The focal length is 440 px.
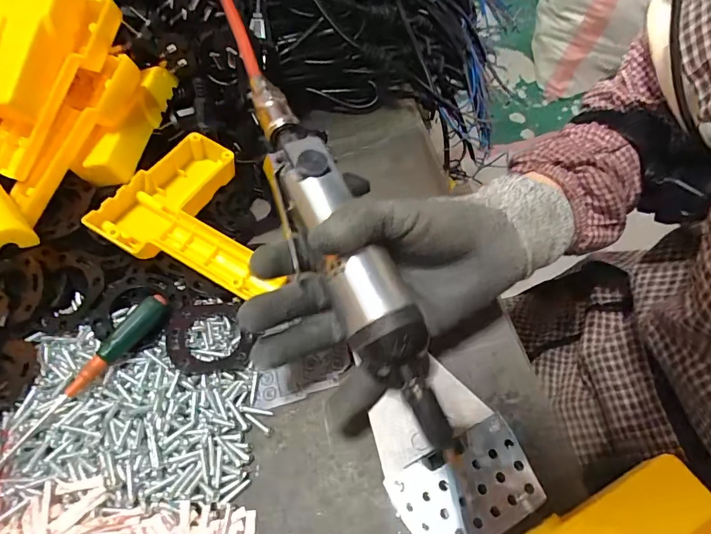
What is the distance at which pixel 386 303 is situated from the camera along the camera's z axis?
22.6 centimetres

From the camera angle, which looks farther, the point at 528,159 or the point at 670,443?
the point at 670,443

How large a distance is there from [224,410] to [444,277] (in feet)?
0.527

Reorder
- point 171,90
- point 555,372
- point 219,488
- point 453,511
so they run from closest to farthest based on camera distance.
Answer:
point 453,511, point 219,488, point 171,90, point 555,372

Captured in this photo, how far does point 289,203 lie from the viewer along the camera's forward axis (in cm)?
26.0

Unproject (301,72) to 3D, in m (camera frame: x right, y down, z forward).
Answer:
(-0.050, -0.182, 0.408)

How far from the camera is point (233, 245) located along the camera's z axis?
12.78 inches

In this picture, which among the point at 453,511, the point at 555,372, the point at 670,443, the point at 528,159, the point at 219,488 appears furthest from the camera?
the point at 555,372

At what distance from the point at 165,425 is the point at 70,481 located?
0.053m

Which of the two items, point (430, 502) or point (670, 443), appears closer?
point (430, 502)

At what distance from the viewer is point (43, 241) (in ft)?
1.052

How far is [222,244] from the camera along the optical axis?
1.070ft

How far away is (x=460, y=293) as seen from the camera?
9.96 inches

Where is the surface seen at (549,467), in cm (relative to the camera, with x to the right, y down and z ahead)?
(11.0, 11.3, 25.2)

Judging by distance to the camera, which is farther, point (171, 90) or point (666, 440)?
point (171, 90)

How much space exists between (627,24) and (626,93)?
4.556 feet

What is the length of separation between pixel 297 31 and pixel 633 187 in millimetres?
305

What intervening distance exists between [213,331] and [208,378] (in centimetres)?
3.5

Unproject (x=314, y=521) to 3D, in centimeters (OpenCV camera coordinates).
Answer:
(-2.3, 14.1, 24.9)

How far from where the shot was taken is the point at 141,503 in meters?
0.247

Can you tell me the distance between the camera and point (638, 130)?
12.86 inches

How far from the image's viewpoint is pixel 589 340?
0.411 m

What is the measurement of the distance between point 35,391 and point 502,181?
32.0cm
